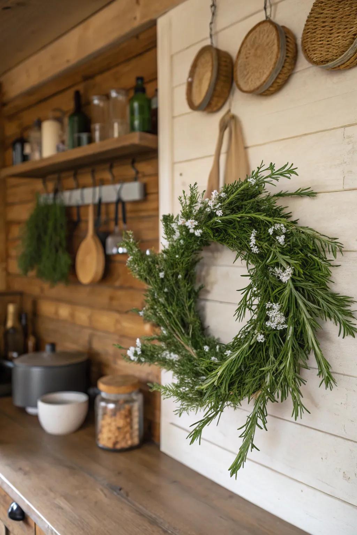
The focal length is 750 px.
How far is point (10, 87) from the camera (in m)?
2.775
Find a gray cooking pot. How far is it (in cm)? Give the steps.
Position in the image: (47, 375)
Edge pixels: (12, 387), (87, 361)
Size in pixels = sqrt((87 - 12)^2 + (387 - 361)^2) = 79 px
Real size: about 24.8 cm
Depth = focal length * real size / size in pixels = 750 * 24.8 / 79 = 235.4 cm
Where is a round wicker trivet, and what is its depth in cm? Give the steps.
Position in the image: (265, 59)
Edge pixels: (249, 92), (280, 26)
Size in pixels = sqrt((280 - 249)^2 + (92 - 26)^2) = 73 px
Real size: about 16.7 cm
Depth = focal length * real size / size in pixels = 750 * 16.7 / 73 = 171.6 cm
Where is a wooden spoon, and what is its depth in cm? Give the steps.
Position in the image: (90, 255)
Edge pixels: (89, 283), (92, 204)
Size in pixels = sqrt((92 - 89)^2 + (283 - 204)^2) = 79 px
Real size: about 25.4 cm
Depth = focal length * real size / size in pixels = 750 * 25.4 / 79 = 241.1 cm
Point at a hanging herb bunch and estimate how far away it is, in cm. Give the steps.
Position in the image: (46, 242)
Edge pixels: (46, 280), (48, 197)
Size in pixels = sqrt((48 - 46)^2 + (280 - 197)^2) = 83 px
Real size: about 28.4 cm
Depth = focal length * real size / size in pixels = 750 * 28.4 / 83 = 256.6 cm
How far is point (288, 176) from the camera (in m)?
1.694
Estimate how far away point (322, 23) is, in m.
1.607
